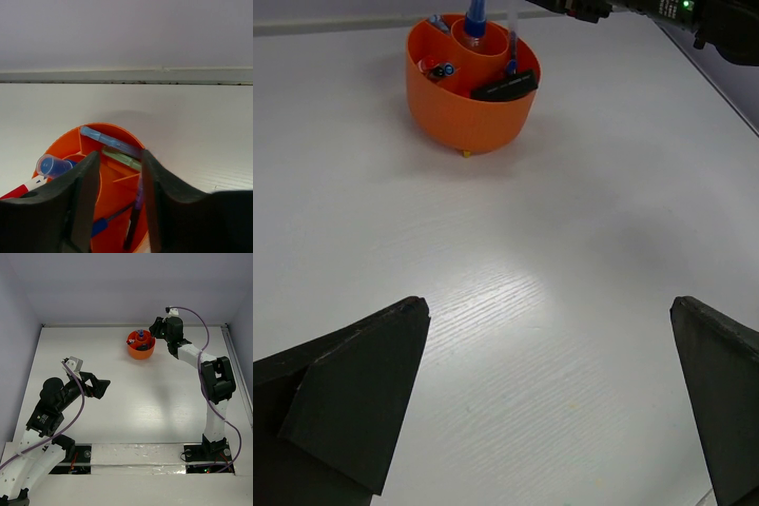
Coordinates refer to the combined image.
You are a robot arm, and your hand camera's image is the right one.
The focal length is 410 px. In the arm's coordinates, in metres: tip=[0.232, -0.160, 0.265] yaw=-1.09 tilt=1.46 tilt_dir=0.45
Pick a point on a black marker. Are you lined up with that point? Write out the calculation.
Black marker: at (504, 84)
Spot straight below the gripper: (465, 427)
Error right in the picture ≈ -0.013 m (measured in the arm's xy plane; from this camera angle, the point appears right of the landing spot)
Error up in the picture ≈ 0.316 m
Picture right, in the arm's axes = (cos(yaw), sin(yaw)) = (cos(-1.09), sin(-1.09)) = (0.462, -0.887)
Picture up, in the arm's axes = (-sin(yaw), cos(yaw)) = (0.887, 0.462)
Move = error right × picture right + error up × picture up = -0.013 × (0.462, -0.887) + 0.316 × (0.887, 0.462) = (0.274, 0.158) m
Goal = tip + move = (0.232, -0.160) + (0.274, 0.158) = (0.506, -0.002) m
Length of the move = √(0.274² + 0.158²) = 0.316 m
Lined up (within 0.02 m)? 0.316 ≥ 0.02, so no
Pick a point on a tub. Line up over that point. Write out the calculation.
Tub: at (462, 111)
Spot straight below the gripper: (465, 427)
Error right in the picture ≈ -0.050 m
Error up in the picture ≈ 0.295 m
Picture right, in the arm's axes = (cos(yaw), sin(yaw)) = (cos(-1.09), sin(-1.09)) = (0.462, -0.887)
Picture up, in the arm's axes = (-sin(yaw), cos(yaw)) = (0.887, 0.462)
Move = error right × picture right + error up × picture up = -0.050 × (0.462, -0.887) + 0.295 × (0.887, 0.462) = (0.239, 0.181) m
Goal = tip + move = (0.232, -0.160) + (0.239, 0.181) = (0.471, 0.021) m
Length of the move = √(0.239² + 0.181²) = 0.300 m
Lined up already (within 0.02 m)? 0.300 ≥ 0.02, so no
